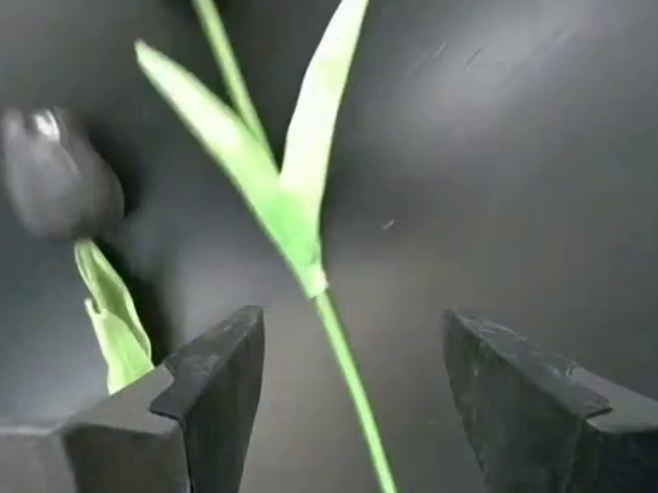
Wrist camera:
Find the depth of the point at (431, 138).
Around 18.2 centimetres

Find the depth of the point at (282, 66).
Around 17.4 centimetres

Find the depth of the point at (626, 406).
Around 6.3 centimetres

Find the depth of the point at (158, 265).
Around 18.9 centimetres

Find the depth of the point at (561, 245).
Around 19.3 centimetres

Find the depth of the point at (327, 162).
Around 18.2 centimetres

